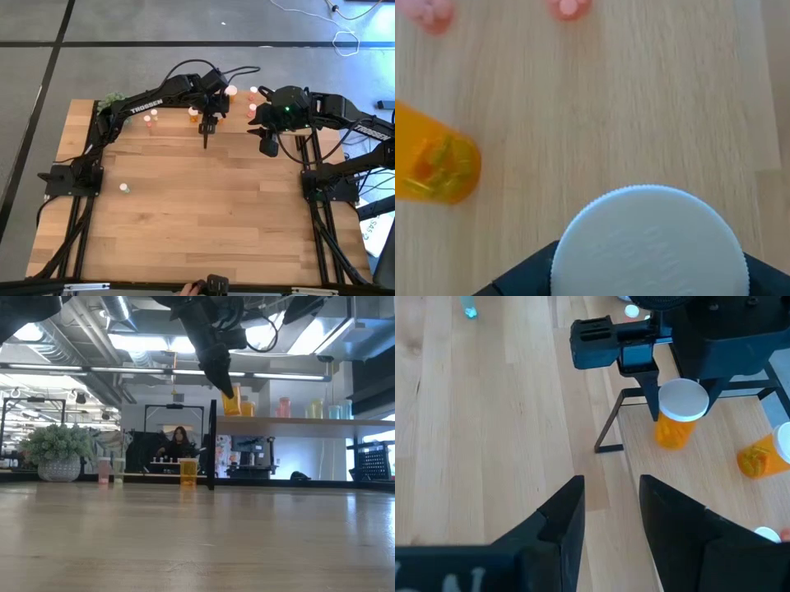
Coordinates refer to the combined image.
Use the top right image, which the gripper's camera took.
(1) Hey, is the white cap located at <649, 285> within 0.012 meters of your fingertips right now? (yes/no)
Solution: no
